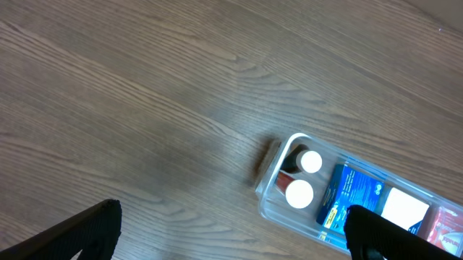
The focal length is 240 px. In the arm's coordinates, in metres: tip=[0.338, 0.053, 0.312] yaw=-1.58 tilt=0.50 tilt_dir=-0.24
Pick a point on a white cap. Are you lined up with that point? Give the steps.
White cap: pixel (299, 191)
Going straight down, the gripper lands at: (208, 155)
Gap right in the image ≈ 0.106 m
Gap up in the image ≈ -0.032 m
Image right, in the arm's axes = (cos(yaw), sin(yaw)) = (cos(-1.58), sin(-1.58)) = (-0.009, -1.000)
Image up, in the arm's axes = (-sin(yaw), cos(yaw)) = (1.000, -0.009)
Move = gap right × image right + gap up × image up = 0.106 × (-0.009, -1.000) + (-0.032) × (1.000, -0.009) = (-0.033, -0.106) m
Goal = tip + move = (0.338, 0.053) + (-0.033, -0.106) = (0.305, -0.053) m
Length of the move = √((-0.033)² + (-0.106)²) = 0.111 m
Lined up (within 0.02 m)? 0.111 ≥ 0.02, so no
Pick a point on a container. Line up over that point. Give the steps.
Container: pixel (393, 194)
Going straight down, the gripper lands at: (208, 155)
Gap right in the image ≈ 0.313 m
Gap up in the image ≈ -0.062 m
Image right, in the arm's axes = (cos(yaw), sin(yaw)) = (cos(-1.58), sin(-1.58)) = (-0.009, -1.000)
Image up, in the arm's axes = (-sin(yaw), cos(yaw)) = (1.000, -0.009)
Move = gap right × image right + gap up × image up = 0.313 × (-0.009, -1.000) + (-0.062) × (1.000, -0.009) = (-0.065, -0.312) m
Goal = tip + move = (0.338, 0.053) + (-0.065, -0.312) = (0.273, -0.259) m
Length of the move = √((-0.065)² + (-0.312)²) = 0.319 m
Lined up already (within 0.02 m)? 0.319 ≥ 0.02, so no
